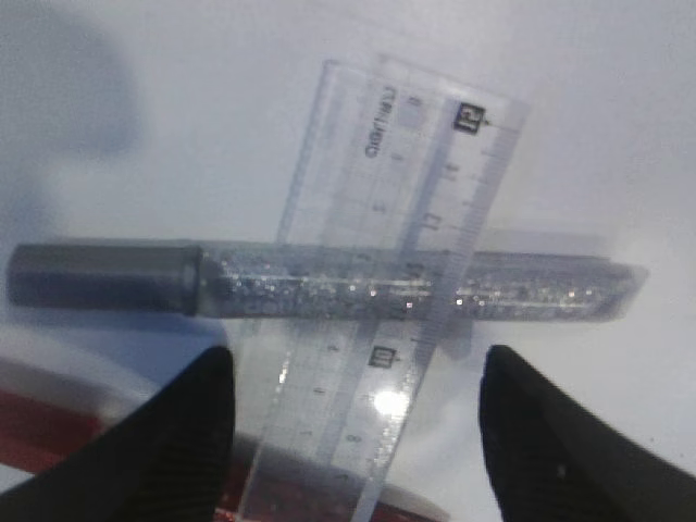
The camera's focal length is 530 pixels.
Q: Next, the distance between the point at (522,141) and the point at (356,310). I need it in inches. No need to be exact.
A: ~2 in
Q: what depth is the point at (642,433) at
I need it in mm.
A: The depth is 150 mm.
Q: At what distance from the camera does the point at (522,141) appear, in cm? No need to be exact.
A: It's 12 cm away.
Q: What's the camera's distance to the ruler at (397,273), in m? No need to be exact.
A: Approximately 0.11 m.
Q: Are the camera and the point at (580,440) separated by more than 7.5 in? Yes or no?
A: no
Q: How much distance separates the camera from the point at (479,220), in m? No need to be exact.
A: About 0.12 m.
